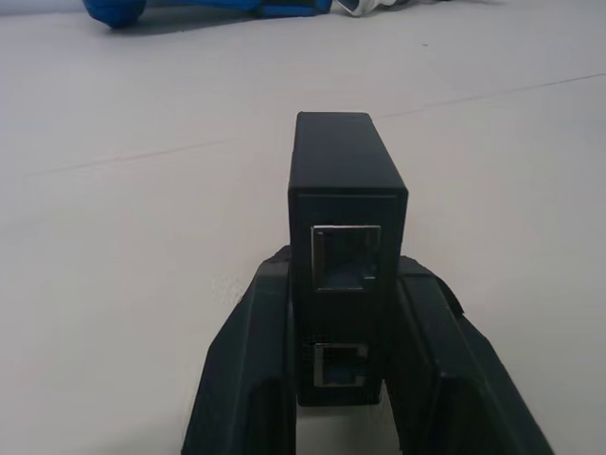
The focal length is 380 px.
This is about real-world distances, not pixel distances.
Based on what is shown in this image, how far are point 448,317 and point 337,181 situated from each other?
3.1 centimetres

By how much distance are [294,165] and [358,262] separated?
0.076 feet

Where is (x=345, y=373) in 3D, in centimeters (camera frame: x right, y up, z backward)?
(0.9, -3.2, -8.2)

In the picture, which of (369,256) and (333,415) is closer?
(369,256)

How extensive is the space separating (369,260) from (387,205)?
0.01 m

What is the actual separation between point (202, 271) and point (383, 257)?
81 millimetres

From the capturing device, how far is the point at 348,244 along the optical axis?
0.07 meters

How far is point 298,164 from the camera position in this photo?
75 mm

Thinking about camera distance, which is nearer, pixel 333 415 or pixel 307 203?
pixel 307 203

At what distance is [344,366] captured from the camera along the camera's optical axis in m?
0.08

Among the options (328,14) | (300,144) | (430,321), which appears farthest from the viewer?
(328,14)

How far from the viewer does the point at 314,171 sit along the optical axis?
2.84 inches

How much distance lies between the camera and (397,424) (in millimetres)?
74

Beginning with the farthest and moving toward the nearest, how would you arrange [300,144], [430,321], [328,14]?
[328,14], [300,144], [430,321]

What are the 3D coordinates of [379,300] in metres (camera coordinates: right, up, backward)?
(0.015, -0.014, -0.072)

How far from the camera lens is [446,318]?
0.07 m

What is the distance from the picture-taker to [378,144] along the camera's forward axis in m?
0.09

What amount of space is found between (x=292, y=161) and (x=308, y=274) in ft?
0.08

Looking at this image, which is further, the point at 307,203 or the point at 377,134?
the point at 377,134

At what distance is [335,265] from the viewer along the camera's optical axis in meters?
0.07

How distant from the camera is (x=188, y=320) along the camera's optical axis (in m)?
0.12

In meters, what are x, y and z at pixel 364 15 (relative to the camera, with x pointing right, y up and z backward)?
(0.073, 0.254, -0.441)
